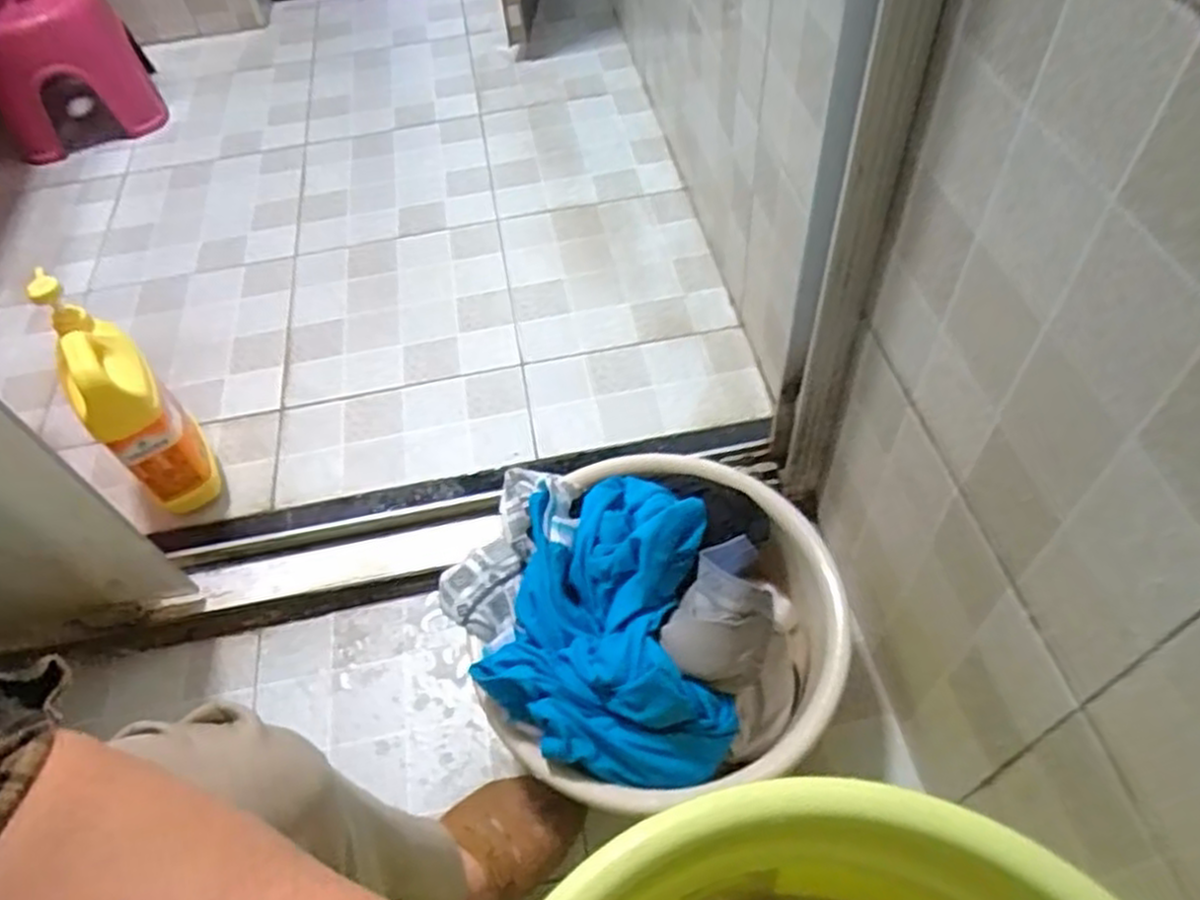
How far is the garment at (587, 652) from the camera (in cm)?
63.4
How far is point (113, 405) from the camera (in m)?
0.782
